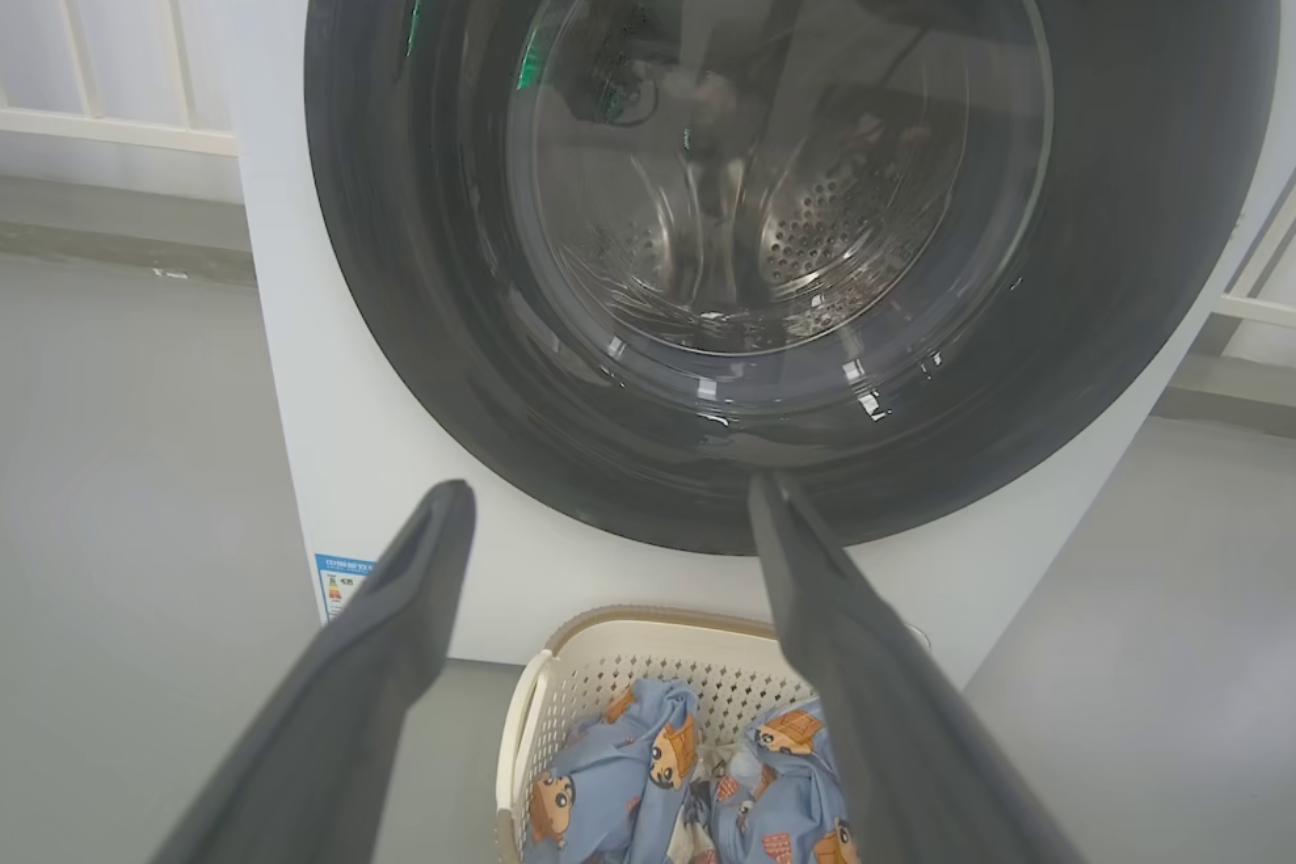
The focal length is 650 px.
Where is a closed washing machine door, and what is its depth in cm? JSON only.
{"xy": [1143, 247], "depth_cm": 34.5}
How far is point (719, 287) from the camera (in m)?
0.450
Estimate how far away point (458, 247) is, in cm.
37.4
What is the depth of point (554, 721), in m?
0.503
